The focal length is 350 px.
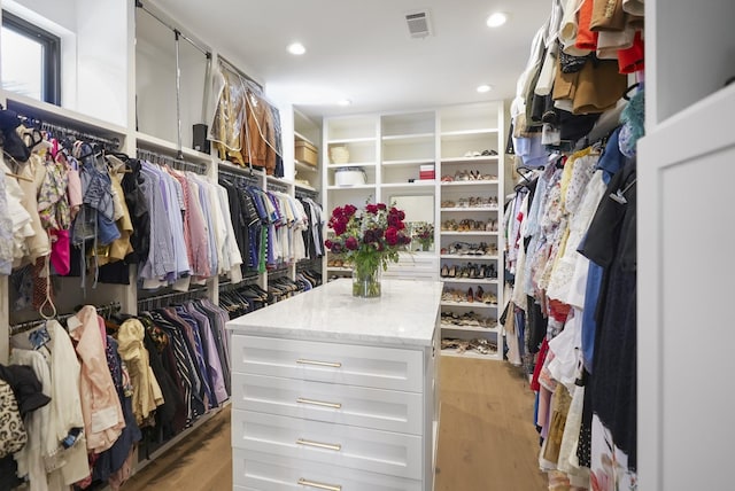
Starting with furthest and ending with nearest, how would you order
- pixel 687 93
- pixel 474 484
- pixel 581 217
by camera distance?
pixel 474 484 > pixel 581 217 > pixel 687 93

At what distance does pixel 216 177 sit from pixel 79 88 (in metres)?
0.89

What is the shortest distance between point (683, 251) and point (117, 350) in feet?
6.87

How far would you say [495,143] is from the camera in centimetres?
404

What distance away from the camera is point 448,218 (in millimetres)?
4066

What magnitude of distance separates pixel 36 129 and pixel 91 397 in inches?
46.4

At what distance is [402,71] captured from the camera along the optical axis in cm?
306

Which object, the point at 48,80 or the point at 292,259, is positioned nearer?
the point at 48,80

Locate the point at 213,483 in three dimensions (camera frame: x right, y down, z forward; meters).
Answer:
(-0.81, 1.25, 1.83)

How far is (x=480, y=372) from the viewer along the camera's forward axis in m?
3.33

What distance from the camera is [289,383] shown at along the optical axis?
1284mm

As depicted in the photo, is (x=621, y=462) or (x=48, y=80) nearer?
(x=621, y=462)

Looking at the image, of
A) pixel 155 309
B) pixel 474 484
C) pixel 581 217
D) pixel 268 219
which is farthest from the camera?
pixel 268 219

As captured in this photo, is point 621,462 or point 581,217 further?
point 581,217

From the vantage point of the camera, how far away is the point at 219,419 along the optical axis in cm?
250

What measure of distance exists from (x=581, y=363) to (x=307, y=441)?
39.6 inches

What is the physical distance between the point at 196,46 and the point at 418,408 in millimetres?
2750

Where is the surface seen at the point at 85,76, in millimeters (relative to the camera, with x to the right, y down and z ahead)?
(-1633, -981, 2020)

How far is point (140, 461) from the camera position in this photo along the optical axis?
1980mm

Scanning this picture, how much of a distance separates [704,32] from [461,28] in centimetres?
219

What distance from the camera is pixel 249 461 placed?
52.7 inches

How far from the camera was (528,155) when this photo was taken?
214 centimetres

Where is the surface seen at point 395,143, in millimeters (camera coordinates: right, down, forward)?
(352, -1272, 4363)
